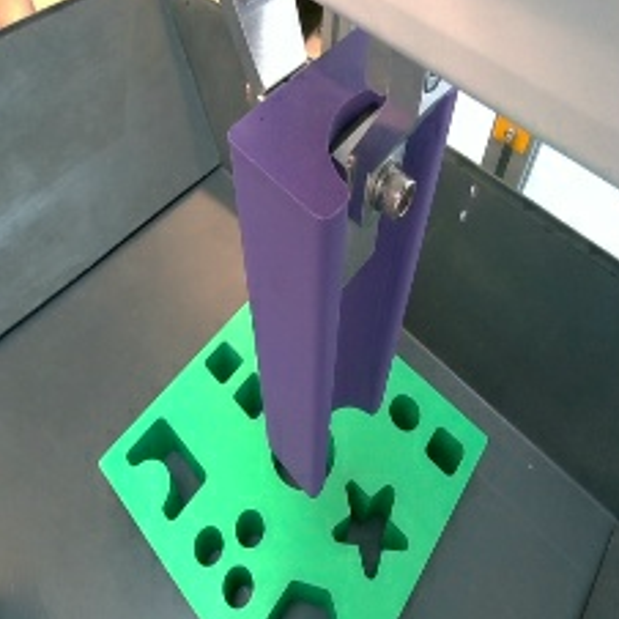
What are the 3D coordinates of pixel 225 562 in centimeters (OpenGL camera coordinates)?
(-6.1, -13.8, -30.5)

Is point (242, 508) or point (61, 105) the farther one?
point (61, 105)

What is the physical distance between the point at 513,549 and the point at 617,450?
4.16 inches

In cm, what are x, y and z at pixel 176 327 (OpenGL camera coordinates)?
(-14.5, -1.5, -46.3)

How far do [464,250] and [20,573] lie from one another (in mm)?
438

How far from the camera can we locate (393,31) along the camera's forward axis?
0.259 ft

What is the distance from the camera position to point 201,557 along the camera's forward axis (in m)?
0.33

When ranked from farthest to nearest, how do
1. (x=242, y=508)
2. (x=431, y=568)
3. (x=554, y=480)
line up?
(x=554, y=480) > (x=431, y=568) > (x=242, y=508)

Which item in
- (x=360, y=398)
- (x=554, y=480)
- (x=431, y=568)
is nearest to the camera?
(x=360, y=398)

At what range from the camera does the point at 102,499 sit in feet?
1.22

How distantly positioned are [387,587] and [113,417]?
10.96 inches

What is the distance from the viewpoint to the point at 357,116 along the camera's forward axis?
0.12 metres

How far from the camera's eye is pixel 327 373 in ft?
0.49

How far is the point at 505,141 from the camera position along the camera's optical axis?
2.384ft

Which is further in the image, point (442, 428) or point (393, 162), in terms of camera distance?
point (442, 428)

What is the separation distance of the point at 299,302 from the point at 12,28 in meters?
0.51

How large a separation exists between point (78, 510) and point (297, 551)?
0.20 metres

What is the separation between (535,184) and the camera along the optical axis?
0.68m

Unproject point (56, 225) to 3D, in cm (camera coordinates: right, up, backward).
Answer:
(-28.9, 7.2, -47.6)

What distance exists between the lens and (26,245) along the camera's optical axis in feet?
1.51

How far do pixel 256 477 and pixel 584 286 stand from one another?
28.1 cm

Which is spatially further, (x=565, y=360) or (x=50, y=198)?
(x=50, y=198)

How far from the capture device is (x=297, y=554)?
310 mm
